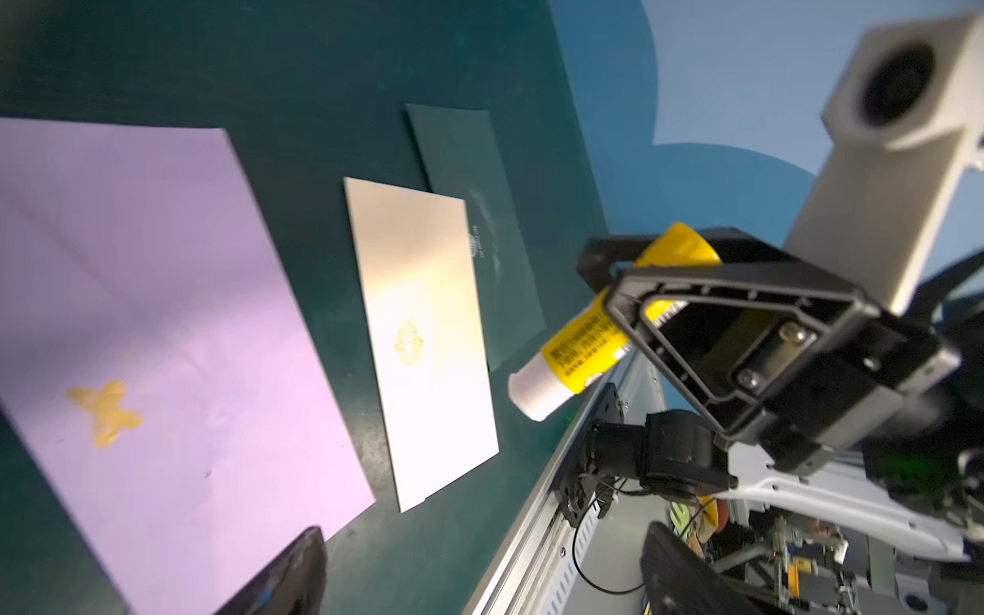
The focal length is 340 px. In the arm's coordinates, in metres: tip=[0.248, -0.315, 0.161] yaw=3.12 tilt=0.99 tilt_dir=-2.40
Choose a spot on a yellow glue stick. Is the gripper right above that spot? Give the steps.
Yellow glue stick: at (589, 344)
Where the gripper would land: (292, 452)
Offset right in the image ≈ 0.063 m
Offset up in the image ≈ 0.050 m
Image right, in the arm's axes = (cos(yaw), sin(yaw)) = (cos(3.12), sin(3.12)) = (-1.000, 0.022)
Image up, in the arm's axes = (-sin(yaw), cos(yaw)) = (-0.022, -1.000)
Move = offset right × image right + offset up × image up = 0.063 × (-1.000, 0.022) + 0.050 × (-0.022, -1.000) = (-0.064, -0.049) m
New position = tip + move = (0.248, -0.315) + (-0.064, -0.049) = (0.184, -0.364) m
Distance to move = √((-0.064)² + (-0.049)²) = 0.081 m
Lined up (within 0.02 m)? 0.081 ≥ 0.02, so no
